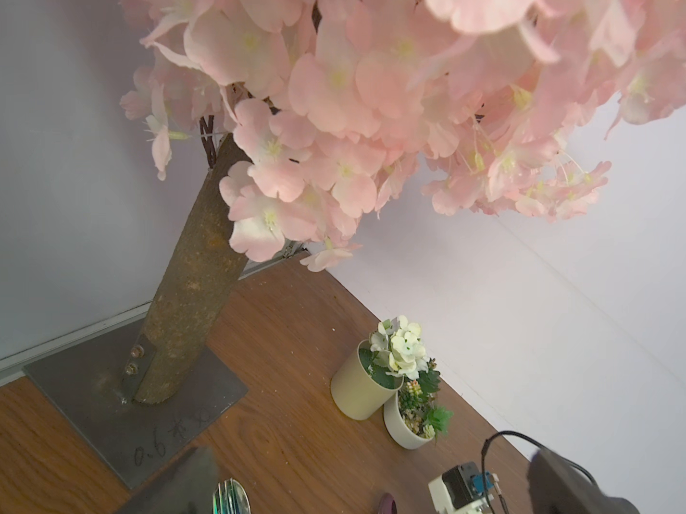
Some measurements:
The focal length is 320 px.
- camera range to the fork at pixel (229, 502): 30 cm
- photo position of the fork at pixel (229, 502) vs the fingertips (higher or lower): lower
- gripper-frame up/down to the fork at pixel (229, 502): 22 cm down
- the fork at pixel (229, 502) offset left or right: 13 cm to the left
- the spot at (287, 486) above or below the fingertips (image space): below
